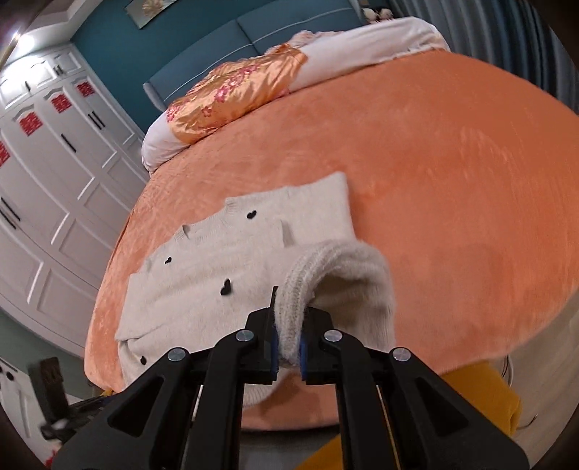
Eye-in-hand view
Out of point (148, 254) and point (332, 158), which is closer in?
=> point (332, 158)
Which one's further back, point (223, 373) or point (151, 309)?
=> point (151, 309)
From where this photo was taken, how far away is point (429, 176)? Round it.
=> 25 centimetres
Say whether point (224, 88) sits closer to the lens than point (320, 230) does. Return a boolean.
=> false
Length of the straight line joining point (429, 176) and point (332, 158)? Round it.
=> 18 centimetres
